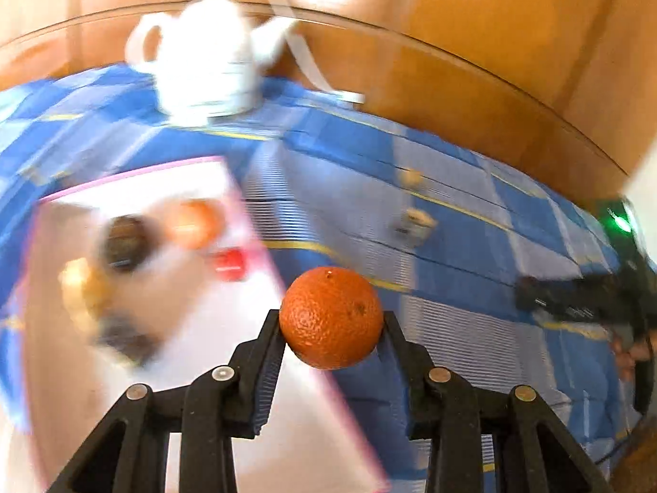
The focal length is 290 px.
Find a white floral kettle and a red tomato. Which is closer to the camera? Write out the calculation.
White floral kettle: at (211, 55), depth ~ 29.0 cm
Red tomato: at (230, 260), depth ~ 19.9 cm
Depths: 19.9 < 29.0
Answer: red tomato
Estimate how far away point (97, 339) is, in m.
0.148
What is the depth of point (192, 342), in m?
0.171
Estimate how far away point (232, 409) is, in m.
0.064
